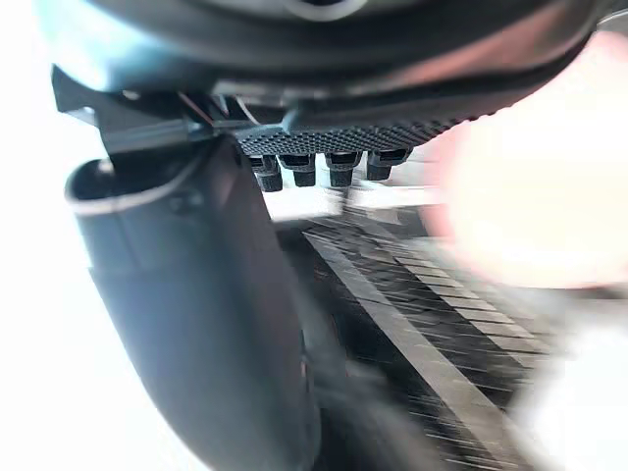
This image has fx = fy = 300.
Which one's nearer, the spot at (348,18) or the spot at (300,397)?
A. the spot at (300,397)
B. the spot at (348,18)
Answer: B. the spot at (348,18)
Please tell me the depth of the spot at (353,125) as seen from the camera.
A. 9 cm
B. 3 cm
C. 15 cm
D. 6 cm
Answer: D. 6 cm
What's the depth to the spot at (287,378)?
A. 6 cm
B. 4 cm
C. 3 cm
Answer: A. 6 cm
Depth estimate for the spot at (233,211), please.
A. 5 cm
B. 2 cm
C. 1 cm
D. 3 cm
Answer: A. 5 cm
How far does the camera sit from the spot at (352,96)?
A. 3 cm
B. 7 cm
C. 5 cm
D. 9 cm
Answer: C. 5 cm
